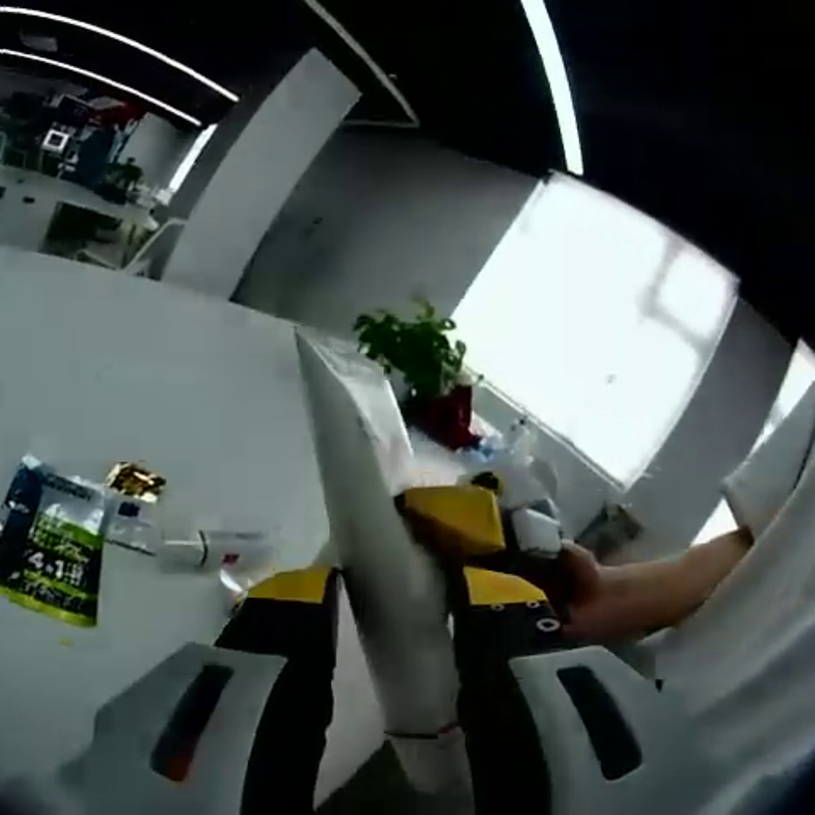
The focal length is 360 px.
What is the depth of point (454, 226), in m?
2.606
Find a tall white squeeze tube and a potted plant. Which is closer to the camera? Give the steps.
Tall white squeeze tube: pixel (393, 581), depth ≈ 11.0 cm
Potted plant: pixel (415, 347), depth ≈ 105.4 cm
Comparison: 11.0 < 105.4
Closer to the camera: tall white squeeze tube
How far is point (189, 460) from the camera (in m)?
0.410
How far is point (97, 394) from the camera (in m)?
0.378
